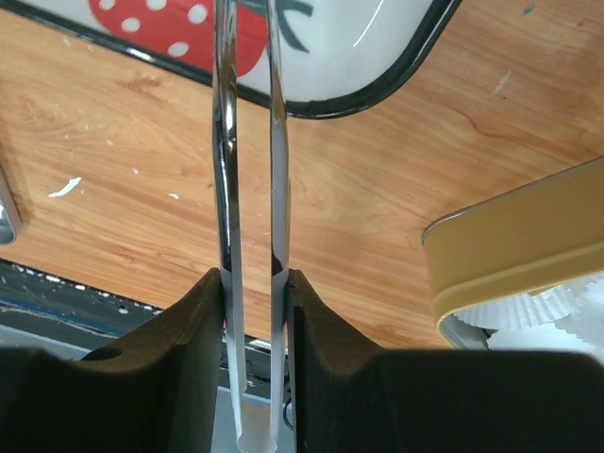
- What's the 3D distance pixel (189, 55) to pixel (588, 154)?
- 18.5 cm
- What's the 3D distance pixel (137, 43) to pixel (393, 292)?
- 21.9 cm
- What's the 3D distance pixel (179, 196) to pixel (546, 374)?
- 22.8 cm
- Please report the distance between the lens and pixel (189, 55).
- 16.1 cm
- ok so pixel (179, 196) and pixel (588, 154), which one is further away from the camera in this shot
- pixel (179, 196)
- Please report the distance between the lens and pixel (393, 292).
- 28.9 cm
